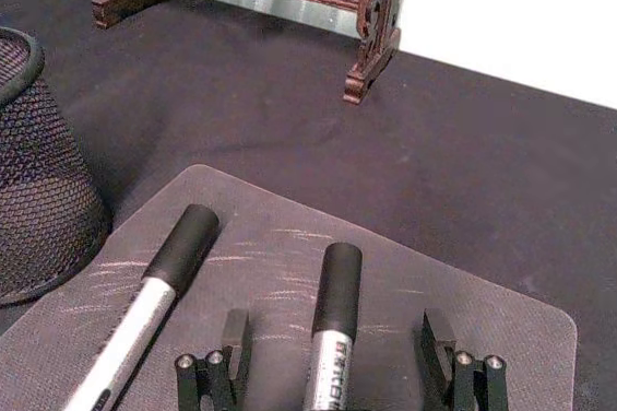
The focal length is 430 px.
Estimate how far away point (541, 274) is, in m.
0.224
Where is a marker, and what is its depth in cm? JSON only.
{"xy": [174, 266], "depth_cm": 19.8}
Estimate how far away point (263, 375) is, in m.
0.181
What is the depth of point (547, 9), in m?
0.319
